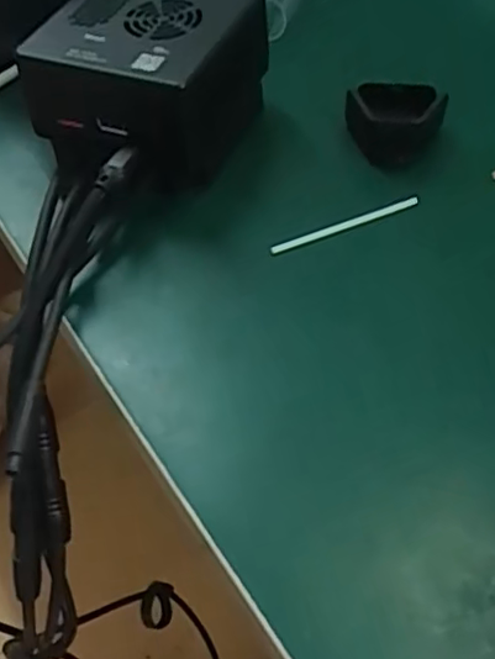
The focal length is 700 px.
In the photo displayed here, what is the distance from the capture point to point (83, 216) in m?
0.246

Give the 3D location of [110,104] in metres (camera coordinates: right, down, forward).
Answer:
(-0.050, -0.082, 0.258)

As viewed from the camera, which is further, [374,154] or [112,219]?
[374,154]

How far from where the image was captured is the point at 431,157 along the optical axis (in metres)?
0.289

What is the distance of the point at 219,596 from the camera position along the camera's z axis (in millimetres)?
551

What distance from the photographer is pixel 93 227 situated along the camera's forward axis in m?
0.251

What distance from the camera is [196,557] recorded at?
1.801ft

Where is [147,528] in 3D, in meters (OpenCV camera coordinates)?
(-0.078, 0.156, 0.542)

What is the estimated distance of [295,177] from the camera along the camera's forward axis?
0.290m

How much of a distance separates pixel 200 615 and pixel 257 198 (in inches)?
15.34

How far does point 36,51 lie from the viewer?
0.851ft

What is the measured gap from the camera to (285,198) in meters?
0.285

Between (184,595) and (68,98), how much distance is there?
1.364 ft

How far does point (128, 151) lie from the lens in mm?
263

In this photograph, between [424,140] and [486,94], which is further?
[486,94]

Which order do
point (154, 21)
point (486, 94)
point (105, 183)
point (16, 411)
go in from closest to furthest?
point (16, 411) → point (105, 183) → point (154, 21) → point (486, 94)

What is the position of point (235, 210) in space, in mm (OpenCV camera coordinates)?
(-5, -47, 282)

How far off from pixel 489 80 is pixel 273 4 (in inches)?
4.70

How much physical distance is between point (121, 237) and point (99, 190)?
0.087ft

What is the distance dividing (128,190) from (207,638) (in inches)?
16.44

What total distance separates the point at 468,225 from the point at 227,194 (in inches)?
3.70

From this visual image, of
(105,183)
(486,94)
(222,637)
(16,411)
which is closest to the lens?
(16,411)

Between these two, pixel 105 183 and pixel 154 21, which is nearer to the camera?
pixel 105 183
